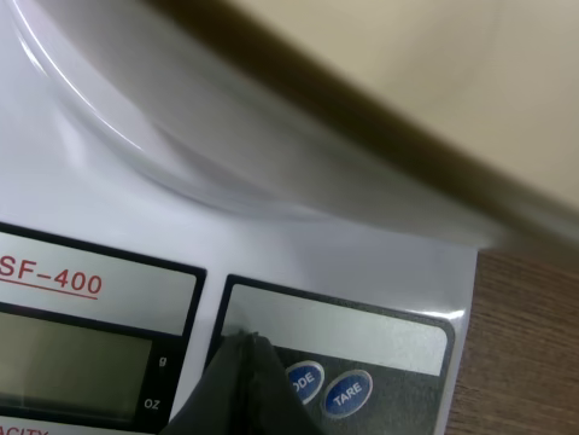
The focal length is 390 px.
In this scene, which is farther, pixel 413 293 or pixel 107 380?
pixel 413 293

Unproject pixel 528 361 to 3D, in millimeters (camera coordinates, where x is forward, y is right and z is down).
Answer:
(154, 89, 54)

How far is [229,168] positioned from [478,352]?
0.114m

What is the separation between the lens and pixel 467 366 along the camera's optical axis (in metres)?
0.145

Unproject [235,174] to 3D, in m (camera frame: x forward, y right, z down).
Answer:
(0.099, -0.014, -0.011)

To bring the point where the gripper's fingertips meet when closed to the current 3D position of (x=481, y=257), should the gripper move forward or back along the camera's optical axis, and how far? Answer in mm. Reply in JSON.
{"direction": "forward", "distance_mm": 58}

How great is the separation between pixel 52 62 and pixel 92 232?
41 mm

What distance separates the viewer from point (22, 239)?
0.267 ft

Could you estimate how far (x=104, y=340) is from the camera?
87 mm

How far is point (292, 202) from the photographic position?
0.105 meters

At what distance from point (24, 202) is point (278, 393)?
6.8 cm

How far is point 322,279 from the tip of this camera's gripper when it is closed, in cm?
2.8

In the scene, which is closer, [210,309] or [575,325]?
[210,309]

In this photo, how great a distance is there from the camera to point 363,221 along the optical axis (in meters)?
0.113

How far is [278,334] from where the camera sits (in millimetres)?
100

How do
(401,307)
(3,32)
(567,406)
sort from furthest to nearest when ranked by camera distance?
(567,406) → (401,307) → (3,32)

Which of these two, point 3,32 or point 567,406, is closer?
point 3,32

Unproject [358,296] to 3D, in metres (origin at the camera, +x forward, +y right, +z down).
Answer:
(0.108, 0.018, 0.021)

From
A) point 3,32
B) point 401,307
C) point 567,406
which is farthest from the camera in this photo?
point 567,406

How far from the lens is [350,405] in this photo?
0.107 meters

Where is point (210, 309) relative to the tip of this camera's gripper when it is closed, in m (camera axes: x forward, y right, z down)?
(0.000, -0.009, -0.011)

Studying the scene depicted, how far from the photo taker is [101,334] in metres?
0.087

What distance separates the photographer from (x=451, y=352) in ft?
0.384

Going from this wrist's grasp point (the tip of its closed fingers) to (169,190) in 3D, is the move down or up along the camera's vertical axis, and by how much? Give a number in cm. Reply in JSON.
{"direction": "up", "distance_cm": 4.1}

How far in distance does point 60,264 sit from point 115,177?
0.023 meters
